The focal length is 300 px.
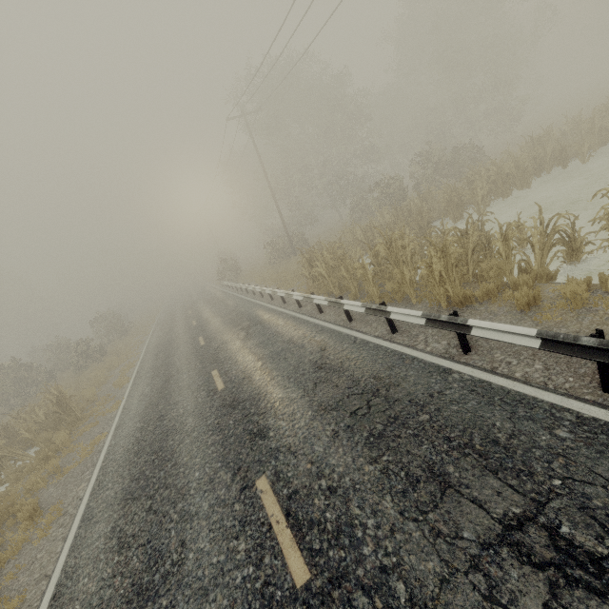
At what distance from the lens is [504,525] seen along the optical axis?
2.85 m

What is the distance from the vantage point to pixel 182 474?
5.82 metres

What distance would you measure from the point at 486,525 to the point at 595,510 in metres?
0.90

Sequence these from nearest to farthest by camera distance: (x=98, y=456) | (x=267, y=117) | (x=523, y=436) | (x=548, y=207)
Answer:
(x=523, y=436)
(x=98, y=456)
(x=548, y=207)
(x=267, y=117)

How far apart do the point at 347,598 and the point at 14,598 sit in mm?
6422

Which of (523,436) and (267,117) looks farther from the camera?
(267,117)

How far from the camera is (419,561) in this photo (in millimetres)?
2883

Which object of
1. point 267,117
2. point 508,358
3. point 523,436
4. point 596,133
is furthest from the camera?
point 267,117

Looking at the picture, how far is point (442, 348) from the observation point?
19.7ft

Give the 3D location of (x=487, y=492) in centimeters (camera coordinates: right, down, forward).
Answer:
(191, 196, 318)

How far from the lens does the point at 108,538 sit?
524 cm

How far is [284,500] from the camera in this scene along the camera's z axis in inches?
165

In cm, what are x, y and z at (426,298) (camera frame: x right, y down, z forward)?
(331, -17, 824)

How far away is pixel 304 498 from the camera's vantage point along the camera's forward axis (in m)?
4.08

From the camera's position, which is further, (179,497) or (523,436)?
(179,497)

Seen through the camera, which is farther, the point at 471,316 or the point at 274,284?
the point at 274,284

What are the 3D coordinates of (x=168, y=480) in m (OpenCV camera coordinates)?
(-2.61, 3.38, 5.87)

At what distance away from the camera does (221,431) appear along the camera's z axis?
6527 mm

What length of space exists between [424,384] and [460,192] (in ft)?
40.4

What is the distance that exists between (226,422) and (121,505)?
2388mm

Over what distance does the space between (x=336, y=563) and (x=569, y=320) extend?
17.2 ft
